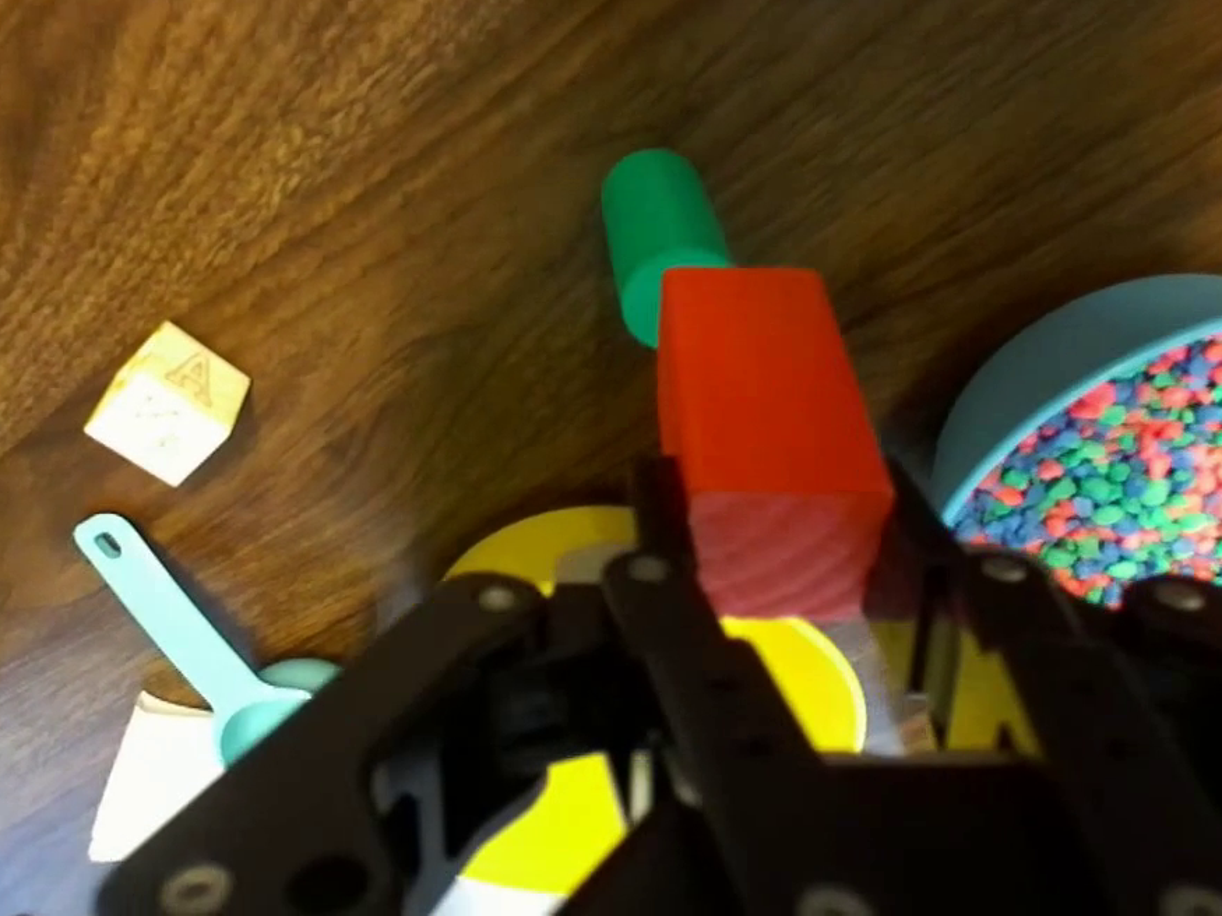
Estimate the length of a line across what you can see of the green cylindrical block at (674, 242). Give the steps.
Physical size ≈ 2.8 cm
Opposite edges: (610, 256), (722, 233)
Size in pixels = √((722 − 610)² + (256 − 233)²) = 114 px
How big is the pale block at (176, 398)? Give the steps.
Physical size ≈ 3.9 cm
Opposite edges: (135, 463), (208, 349)
Size in pixels = √((208 − 135)² + (463 − 349)²) = 135 px
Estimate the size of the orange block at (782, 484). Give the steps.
Physical size ≈ 6.3 cm
Opposite edges: (723, 270), (820, 620)
Size in pixels = √((820 − 723)² + (620 − 270)²) = 363 px
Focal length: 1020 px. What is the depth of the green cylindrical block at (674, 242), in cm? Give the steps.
Depth = focal length × physical size ÷ size in pixels = 1020 × 2.8 ÷ 114 = 25.1 cm
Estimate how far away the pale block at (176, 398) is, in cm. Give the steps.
Depth = focal length × physical size ÷ size in pixels = 1020 × 3.9 ÷ 135 = 29.5 cm
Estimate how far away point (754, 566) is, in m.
0.15
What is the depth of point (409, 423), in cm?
33.6
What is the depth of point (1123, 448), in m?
0.31
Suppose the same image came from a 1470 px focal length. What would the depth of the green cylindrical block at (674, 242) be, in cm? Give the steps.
Depth = focal length × physical size ÷ size in pixels = 1470 × 2.8 ÷ 114 = 36.1 cm
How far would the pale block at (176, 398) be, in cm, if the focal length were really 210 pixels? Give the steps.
Depth = focal length × physical size ÷ size in pixels = 210 × 3.9 ÷ 135 = 6.1 cm
